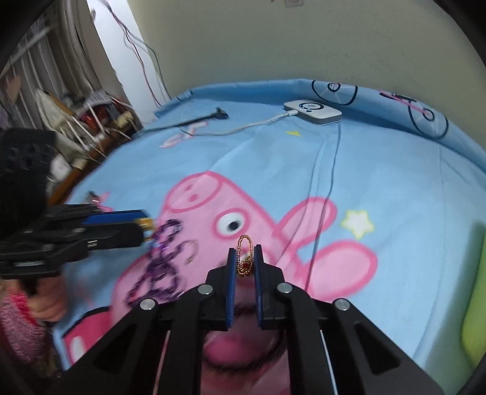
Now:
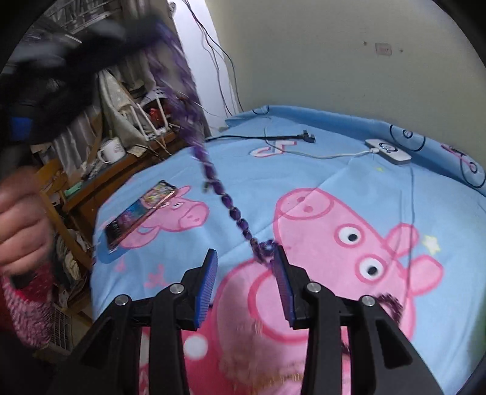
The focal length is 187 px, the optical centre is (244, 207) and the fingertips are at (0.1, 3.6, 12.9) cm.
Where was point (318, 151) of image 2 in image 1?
[227, 127]
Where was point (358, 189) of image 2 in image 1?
[259, 162]
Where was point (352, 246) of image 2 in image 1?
[229, 238]
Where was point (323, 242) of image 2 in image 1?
[199, 236]
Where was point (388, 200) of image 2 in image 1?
[296, 170]
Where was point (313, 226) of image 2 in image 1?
[193, 217]
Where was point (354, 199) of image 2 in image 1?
[250, 176]
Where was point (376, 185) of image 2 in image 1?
[284, 153]
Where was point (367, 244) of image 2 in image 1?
[252, 233]
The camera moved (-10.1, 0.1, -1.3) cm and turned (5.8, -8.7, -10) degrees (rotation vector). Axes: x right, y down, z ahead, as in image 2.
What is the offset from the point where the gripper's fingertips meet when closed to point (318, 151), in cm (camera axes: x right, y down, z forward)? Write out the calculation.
Same point in image 1: (227, 127)
Lens distortion: too large to triangulate
Depth by eye ≈ 31.4 cm
Right of the camera ≈ 13.7 cm
Down from the camera ≈ -10.3 cm
Offset = (right, down, depth) − fingertips = (13.7, -10.3, 31.4) − (0.1, 3.6, 12.9) = (13.6, -13.9, 18.5) cm
Is that point where the fingertips would close? no
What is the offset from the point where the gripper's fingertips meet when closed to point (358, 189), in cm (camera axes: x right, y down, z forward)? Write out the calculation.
Same point in image 1: (259, 162)
Lens distortion: too large to triangulate
Depth by eye ≈ 21.7 cm
Right of the camera ≈ 15.3 cm
Down from the camera ≈ -2.5 cm
Offset = (right, down, depth) − fingertips = (15.3, -2.5, 21.7) − (0.1, 3.6, 12.9) = (15.2, -6.1, 8.8) cm
Is that point where the fingertips would close? no
